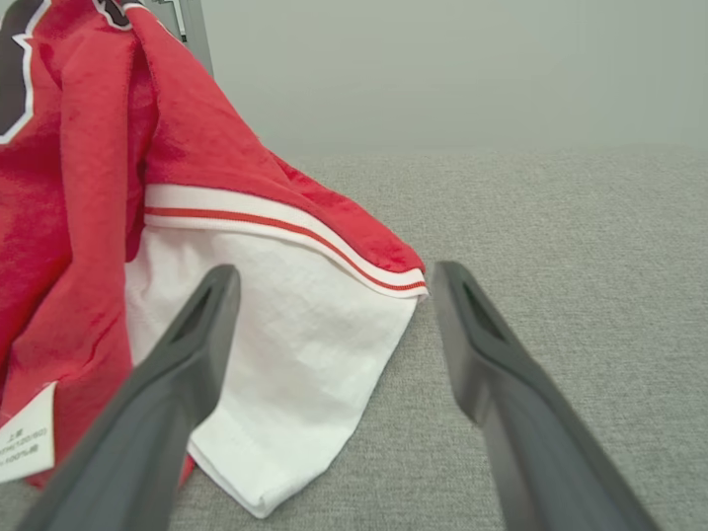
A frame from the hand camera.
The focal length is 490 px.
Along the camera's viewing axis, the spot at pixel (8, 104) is 0.176 metres out.
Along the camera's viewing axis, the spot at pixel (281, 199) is 0.206 metres out.
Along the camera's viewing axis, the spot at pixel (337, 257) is 0.217 metres out.
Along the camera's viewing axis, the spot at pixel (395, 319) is 0.230 metres out.
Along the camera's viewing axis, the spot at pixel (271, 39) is 0.683 metres out.
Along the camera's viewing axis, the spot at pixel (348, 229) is 0.249 metres out.
